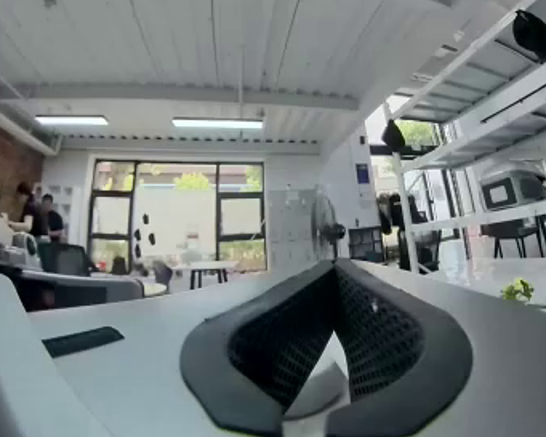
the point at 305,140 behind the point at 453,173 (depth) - 3.14 m
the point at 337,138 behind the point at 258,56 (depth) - 1.80 m
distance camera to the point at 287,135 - 4.53 m
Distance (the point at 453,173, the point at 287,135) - 3.42 m
